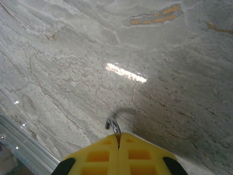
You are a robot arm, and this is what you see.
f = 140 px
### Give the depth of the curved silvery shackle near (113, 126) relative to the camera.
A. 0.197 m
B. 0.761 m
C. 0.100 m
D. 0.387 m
C

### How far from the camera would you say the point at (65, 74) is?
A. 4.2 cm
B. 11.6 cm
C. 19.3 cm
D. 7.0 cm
B

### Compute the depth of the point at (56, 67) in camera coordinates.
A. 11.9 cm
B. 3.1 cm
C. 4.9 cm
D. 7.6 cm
A

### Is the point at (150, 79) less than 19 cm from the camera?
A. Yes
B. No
A

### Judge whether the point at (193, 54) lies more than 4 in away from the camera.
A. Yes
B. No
B

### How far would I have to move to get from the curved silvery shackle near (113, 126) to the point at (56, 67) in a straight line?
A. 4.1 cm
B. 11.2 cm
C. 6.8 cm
C

